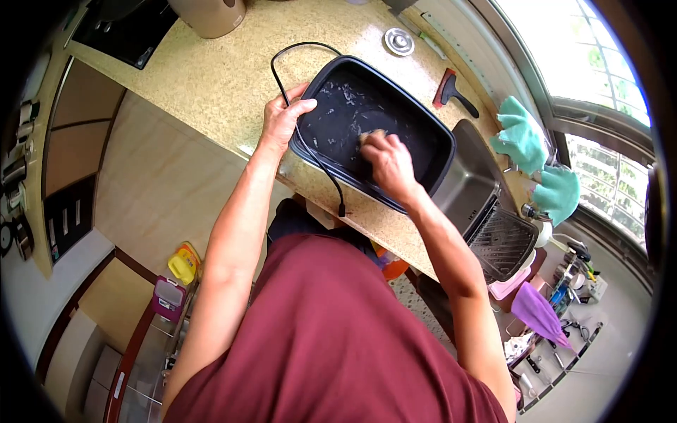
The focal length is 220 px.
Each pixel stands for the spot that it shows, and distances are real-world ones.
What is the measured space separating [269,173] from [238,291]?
0.195m

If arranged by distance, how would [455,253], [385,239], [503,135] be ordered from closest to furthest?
1. [455,253]
2. [503,135]
3. [385,239]

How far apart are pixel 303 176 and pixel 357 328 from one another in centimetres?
38.6

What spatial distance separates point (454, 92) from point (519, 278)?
31.08 inches

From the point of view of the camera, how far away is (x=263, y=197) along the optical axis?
0.343 meters

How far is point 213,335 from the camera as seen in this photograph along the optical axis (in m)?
0.195

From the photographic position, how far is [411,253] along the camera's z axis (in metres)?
0.669

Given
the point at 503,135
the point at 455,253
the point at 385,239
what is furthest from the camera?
the point at 385,239

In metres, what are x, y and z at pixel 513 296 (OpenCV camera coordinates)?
(0.810, 0.345, 0.665)

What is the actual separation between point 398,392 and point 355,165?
429 mm

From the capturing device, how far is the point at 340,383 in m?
0.158

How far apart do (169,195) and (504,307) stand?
2.085 m

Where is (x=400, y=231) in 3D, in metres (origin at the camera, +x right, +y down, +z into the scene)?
(0.208, 0.038, 0.627)

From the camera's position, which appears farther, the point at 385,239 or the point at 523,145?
the point at 385,239

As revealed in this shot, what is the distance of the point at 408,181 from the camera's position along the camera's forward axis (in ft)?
1.260

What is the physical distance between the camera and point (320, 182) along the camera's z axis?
0.535m

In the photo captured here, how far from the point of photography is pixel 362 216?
59.1cm

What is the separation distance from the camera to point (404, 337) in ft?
0.716

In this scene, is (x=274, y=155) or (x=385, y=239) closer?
(x=274, y=155)

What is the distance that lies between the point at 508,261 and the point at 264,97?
0.841m

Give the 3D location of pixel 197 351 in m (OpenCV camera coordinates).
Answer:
(-0.147, 0.147, 0.174)

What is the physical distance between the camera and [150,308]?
42.20 inches
